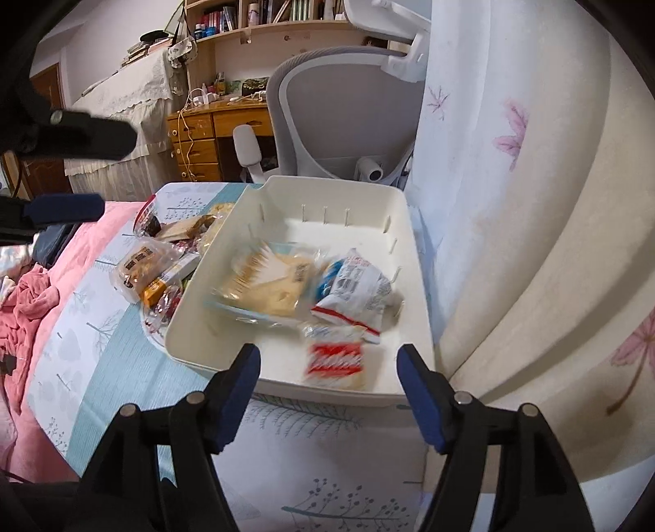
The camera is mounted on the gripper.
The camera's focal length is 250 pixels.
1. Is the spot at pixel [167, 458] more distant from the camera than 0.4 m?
Nope
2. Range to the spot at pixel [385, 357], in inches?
11.4 in
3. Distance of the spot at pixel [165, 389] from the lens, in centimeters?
24.2 cm
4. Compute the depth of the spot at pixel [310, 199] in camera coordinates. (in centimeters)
40.9 cm
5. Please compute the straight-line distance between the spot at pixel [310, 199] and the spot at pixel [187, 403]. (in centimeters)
38.6 cm
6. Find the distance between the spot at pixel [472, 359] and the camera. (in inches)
7.1 in
